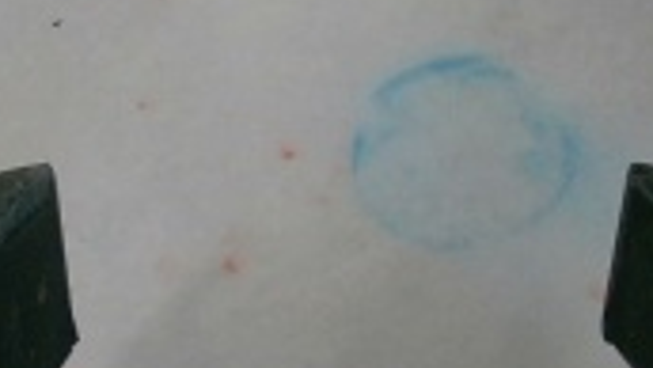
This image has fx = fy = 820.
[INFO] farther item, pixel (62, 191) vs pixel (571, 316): Pixel (62, 191)
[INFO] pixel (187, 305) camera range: 16 centimeters
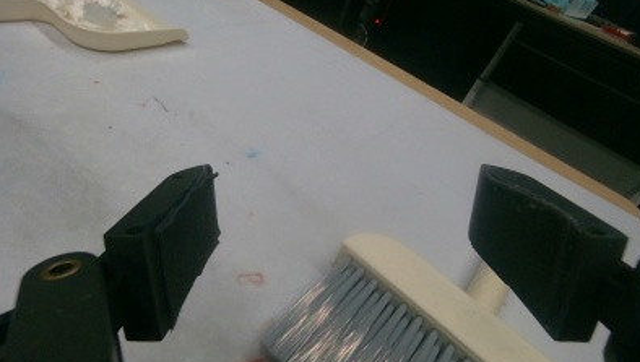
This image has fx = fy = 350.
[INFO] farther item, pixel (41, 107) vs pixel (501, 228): Pixel (41, 107)
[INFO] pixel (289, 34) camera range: 46 centimeters
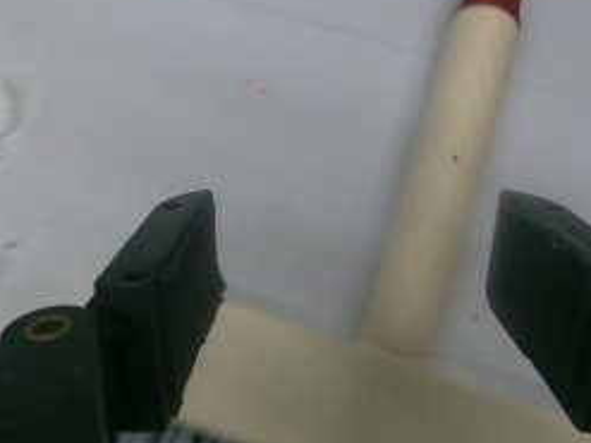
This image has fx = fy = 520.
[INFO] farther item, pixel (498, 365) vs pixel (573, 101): Pixel (573, 101)
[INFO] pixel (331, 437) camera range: 13 centimeters
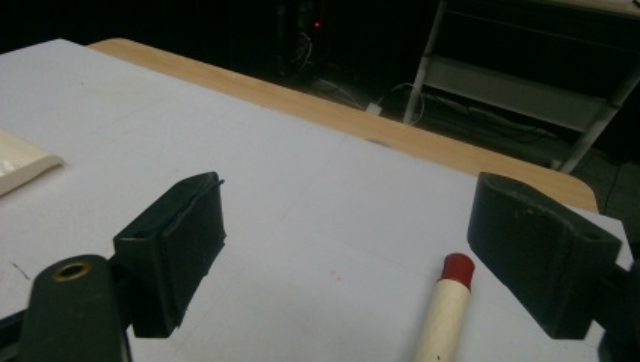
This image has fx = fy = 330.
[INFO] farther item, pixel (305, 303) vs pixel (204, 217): Pixel (305, 303)
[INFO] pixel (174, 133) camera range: 36 centimeters
